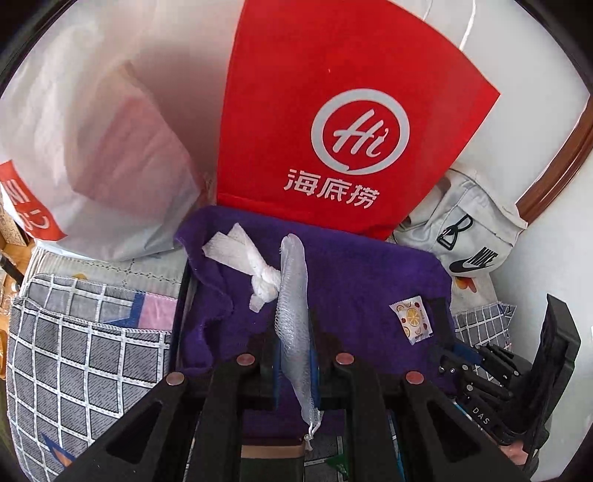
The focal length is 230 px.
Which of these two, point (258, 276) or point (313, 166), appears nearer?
point (313, 166)

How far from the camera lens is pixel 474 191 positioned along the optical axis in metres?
0.225

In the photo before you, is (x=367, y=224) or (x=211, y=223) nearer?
(x=211, y=223)

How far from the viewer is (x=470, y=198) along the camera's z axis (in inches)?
9.21

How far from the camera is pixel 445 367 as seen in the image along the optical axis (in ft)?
0.538

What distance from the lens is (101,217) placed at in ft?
0.396

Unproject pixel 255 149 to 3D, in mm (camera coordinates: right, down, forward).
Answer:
(-31, -91, 175)

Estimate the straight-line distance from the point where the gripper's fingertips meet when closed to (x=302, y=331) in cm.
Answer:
2.0

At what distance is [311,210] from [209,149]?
15.7 centimetres

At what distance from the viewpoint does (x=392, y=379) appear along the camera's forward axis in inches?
2.75

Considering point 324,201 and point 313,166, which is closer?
point 313,166

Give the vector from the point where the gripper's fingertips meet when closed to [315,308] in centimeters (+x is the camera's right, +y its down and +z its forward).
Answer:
(2.5, 1.9, 10.7)

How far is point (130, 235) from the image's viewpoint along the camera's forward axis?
6.55 inches

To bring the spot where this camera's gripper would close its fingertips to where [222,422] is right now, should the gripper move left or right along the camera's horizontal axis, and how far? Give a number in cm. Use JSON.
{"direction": "left", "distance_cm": 1.9}

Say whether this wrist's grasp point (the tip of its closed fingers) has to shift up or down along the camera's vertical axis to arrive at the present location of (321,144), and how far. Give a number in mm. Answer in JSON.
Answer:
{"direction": "up", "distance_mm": 128}

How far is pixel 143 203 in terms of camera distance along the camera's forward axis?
0.153 metres

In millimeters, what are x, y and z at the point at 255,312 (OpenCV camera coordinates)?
(-37, 53, 215)

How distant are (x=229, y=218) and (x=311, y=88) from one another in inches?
5.95

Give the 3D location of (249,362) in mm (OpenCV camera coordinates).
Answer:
(-16, 39, 77)

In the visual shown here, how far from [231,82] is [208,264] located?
0.540 feet

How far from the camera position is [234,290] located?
21.9 centimetres

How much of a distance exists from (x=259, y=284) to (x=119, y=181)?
6.15 inches

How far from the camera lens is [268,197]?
0.224m

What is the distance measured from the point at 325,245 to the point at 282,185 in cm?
9.0

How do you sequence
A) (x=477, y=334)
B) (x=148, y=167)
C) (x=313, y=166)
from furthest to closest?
(x=477, y=334) → (x=313, y=166) → (x=148, y=167)

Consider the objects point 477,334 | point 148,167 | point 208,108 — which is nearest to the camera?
point 148,167

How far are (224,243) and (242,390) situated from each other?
0.178m
